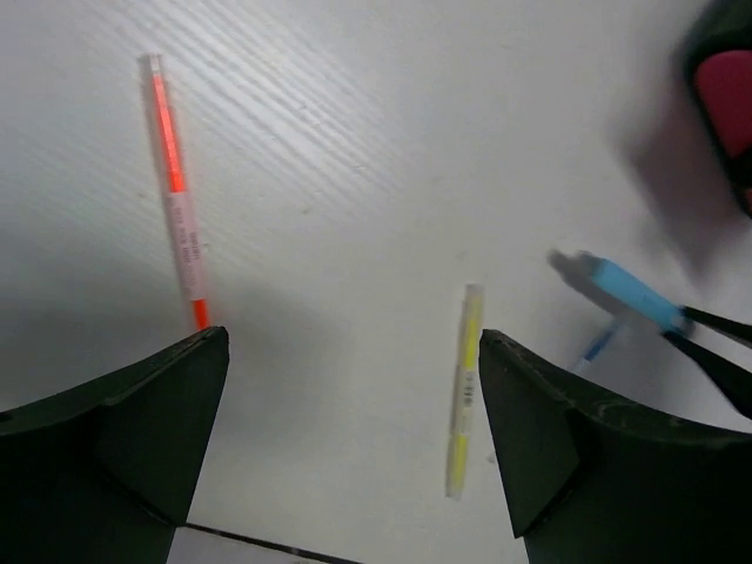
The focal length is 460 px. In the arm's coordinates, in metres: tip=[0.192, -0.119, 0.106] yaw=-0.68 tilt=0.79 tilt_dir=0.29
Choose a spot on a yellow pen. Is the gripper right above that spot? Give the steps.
Yellow pen: pixel (467, 381)
Where the gripper would land: (266, 279)
Gap right in the picture ≈ 0.127 m
Gap up in the picture ≈ -0.080 m
Picture right, in the arm's axes = (cos(yaw), sin(yaw)) = (cos(-0.68), sin(-0.68)) = (0.778, -0.629)
Picture up, in the arm's axes = (-sin(yaw), cos(yaw)) = (0.629, 0.778)
Move = gap right * picture right + gap up * picture up = 0.127 * (0.778, -0.629) + (-0.080) * (0.629, 0.778) = (0.048, -0.142) m
Goal = tip + move = (0.192, -0.119) + (0.048, -0.142) = (0.240, -0.261) m
Length of the move = sqrt(0.048^2 + (-0.142)^2) = 0.150 m
Lined up (within 0.02 m)? 0.150 >= 0.02, so no
